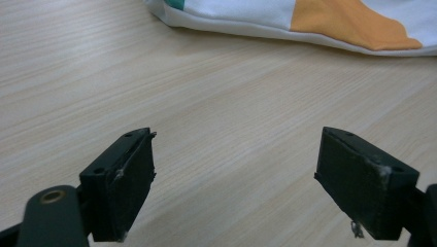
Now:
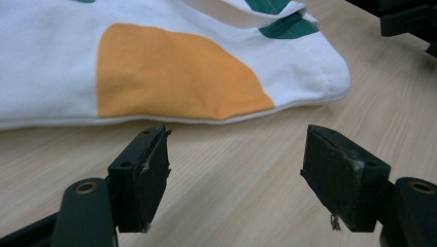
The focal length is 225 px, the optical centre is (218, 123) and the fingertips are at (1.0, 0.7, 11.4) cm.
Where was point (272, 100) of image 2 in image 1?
[420, 41]
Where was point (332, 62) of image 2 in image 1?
out of view
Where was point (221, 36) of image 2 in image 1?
out of view
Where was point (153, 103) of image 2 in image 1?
[329, 25]
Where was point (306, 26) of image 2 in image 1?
out of view
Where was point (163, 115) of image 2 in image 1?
[333, 37]
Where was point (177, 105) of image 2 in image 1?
[346, 30]
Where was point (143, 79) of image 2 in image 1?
[324, 7]
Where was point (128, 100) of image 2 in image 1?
[312, 20]
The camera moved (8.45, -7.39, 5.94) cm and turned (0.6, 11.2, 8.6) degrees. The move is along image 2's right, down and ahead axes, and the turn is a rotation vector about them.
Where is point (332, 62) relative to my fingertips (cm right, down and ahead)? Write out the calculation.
In image 1: out of view, so can't triangulate
Depth ≈ 19.1 cm
Right of the camera ≈ 9.8 cm
Down from the camera ≈ -5.3 cm
From the fingertips = (right, down, depth) - fingertips = (9.8, -5.3, 19.1) - (1.0, 0.7, 11.4) = (8.8, -6.0, 7.7) cm
If I closed now, would that point be between the fingertips? no
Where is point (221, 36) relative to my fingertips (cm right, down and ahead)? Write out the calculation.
In image 1: out of view, so can't triangulate
Depth ≈ 22.4 cm
Right of the camera ≈ 0.2 cm
Down from the camera ≈ -8.8 cm
From the fingertips = (right, down, depth) - fingertips = (0.2, -8.8, 22.4) - (1.0, 0.7, 11.4) = (-0.8, -9.5, 11.0) cm
If I closed now, would that point be between the fingertips? no
